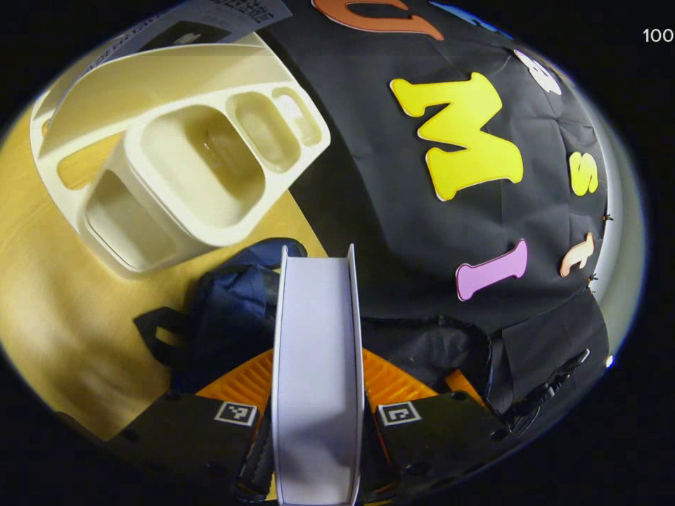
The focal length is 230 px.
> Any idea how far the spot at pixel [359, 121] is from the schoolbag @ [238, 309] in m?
approximately 0.460 meters
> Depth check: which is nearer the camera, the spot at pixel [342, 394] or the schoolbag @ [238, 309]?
the spot at pixel [342, 394]
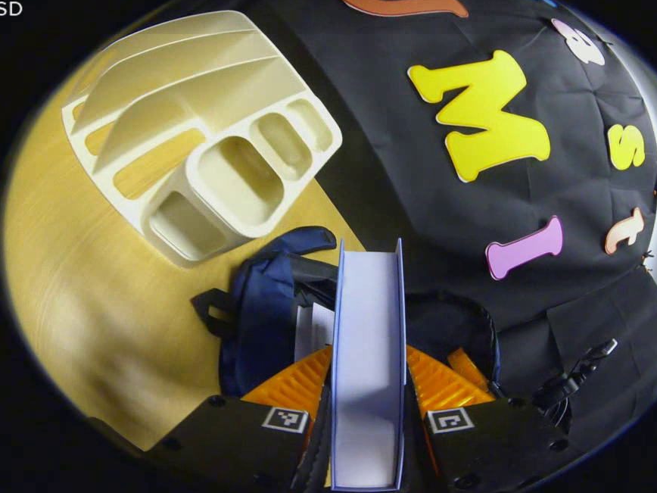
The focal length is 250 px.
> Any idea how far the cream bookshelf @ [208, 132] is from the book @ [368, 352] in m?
approximately 0.412 meters
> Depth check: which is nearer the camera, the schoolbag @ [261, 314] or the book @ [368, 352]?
the book
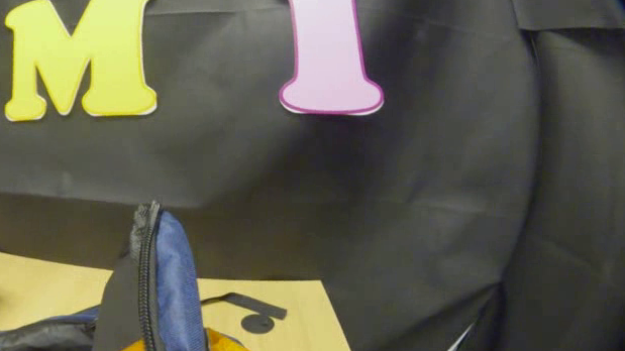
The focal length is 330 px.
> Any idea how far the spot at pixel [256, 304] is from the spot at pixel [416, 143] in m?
approximately 0.403 meters
